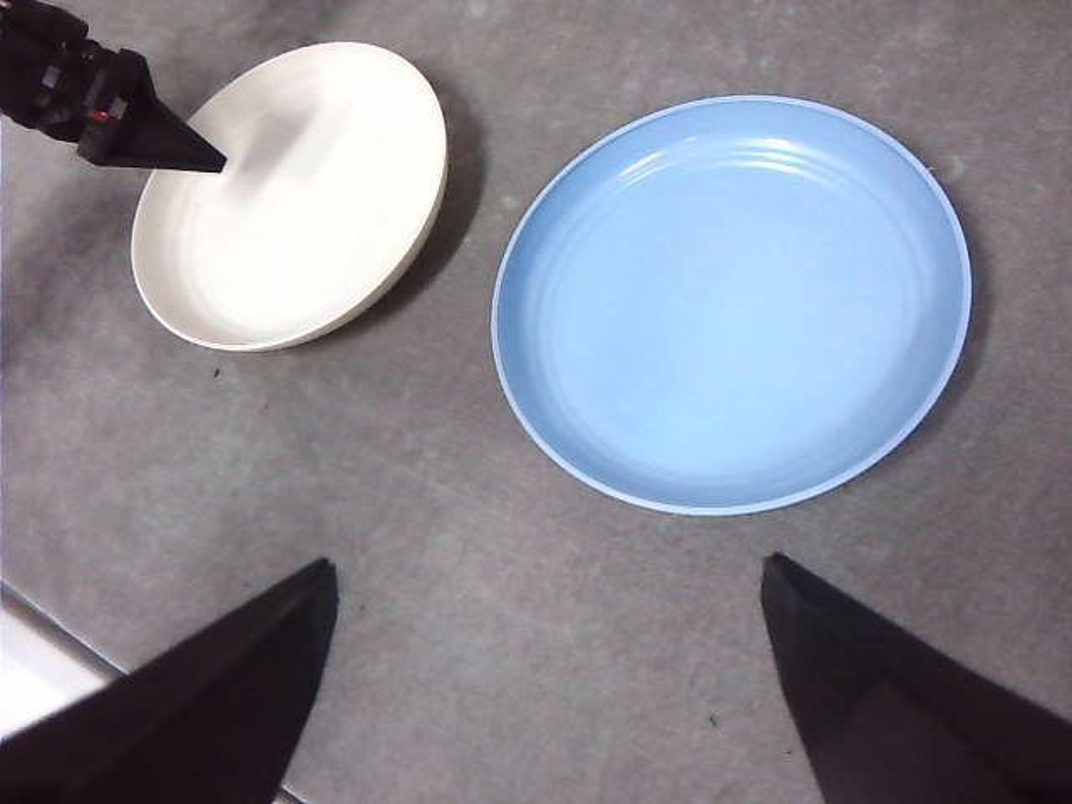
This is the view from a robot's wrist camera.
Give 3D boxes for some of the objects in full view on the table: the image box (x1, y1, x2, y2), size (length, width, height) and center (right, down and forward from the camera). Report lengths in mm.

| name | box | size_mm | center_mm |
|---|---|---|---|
| blue oval plate | [491, 97, 970, 514] | [194, 193, 24] | [80, -46, 337] |

